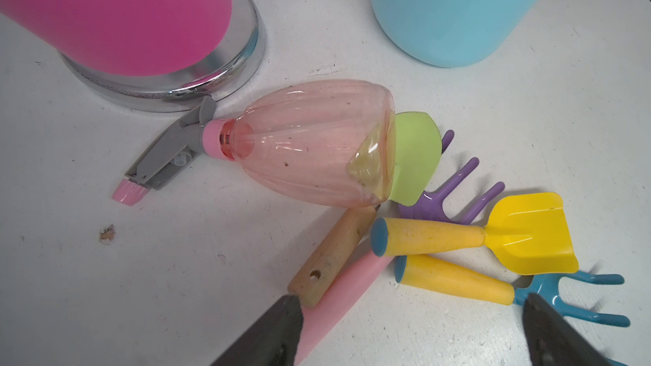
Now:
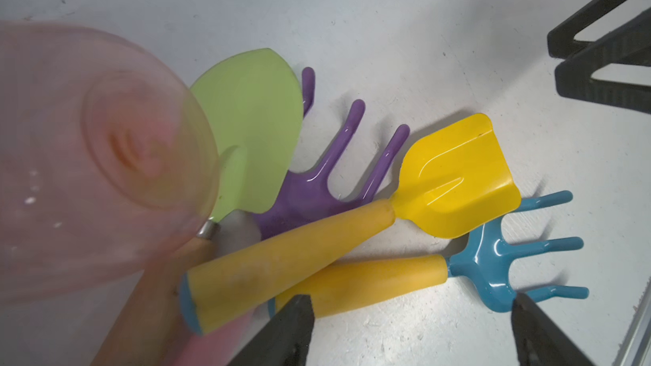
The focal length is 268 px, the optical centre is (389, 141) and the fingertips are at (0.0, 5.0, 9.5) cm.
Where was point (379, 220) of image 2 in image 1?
[476, 237]
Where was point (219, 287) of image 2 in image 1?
[398, 230]
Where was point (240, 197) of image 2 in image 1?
[395, 192]
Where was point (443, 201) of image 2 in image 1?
[515, 247]
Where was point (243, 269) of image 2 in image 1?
[408, 227]
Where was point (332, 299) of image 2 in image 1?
[431, 278]
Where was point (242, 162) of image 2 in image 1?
[400, 172]
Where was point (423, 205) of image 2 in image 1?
[501, 243]
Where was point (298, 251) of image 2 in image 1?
[433, 233]
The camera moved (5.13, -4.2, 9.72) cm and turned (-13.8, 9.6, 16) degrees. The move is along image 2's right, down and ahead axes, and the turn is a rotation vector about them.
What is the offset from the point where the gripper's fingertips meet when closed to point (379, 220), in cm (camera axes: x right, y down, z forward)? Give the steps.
Match in image 1: (476, 237)
Lens distortion: small
Corrected for the turn = (476, 237) rotated by (13.8, -9.6, -16) degrees = (438, 148)
Disparity in y = 148 - 220 = -72 px
Pixels from centre = 148 - 141 = 7 px
Depth = (focal length * move down - pixels from centre * move ahead) / disparity = (268 * (-4.2) - 7 * 9.72) / (-72) = (-1125.6 - 68.04) / (-72) = -1193.64 / (-72) = 16.6 cm
Right of the camera: about -0.6 cm
Down from the camera: about 4.6 cm
Offset = (right, down, depth) - fingertips = (-0.6, 4.6, 16.6) - (0.0, 5.0, 9.5) = (-0.6, -0.4, 7.1) cm
If I closed now, would that point be between the fingertips? no
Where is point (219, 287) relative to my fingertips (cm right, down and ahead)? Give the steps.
Match in image 1: (398, 230)
Lens distortion: small
Corrected for the turn = (398, 230) rotated by (13.8, -9.6, -16) degrees = (368, 164)
Disparity in x = 368 - 219 = 149 px
Pixels from centre = 368 - 389 = -21 px
Depth = (focal length * move right - pixels from centre * move ahead) / disparity = (268 * 5.13 - (-21) * 9.72) / 149 = (1374.84 - (-204.12)) / 149 = 1578.96 / 149 = 10.6 cm
Right of the camera: about -6.8 cm
Down from the camera: about 5.4 cm
Offset = (right, down, depth) - fingertips = (-6.8, 5.4, 10.6) - (0.0, 5.0, 9.5) = (-6.8, 0.4, 1.1) cm
If I closed now, would that point be between the fingertips? no
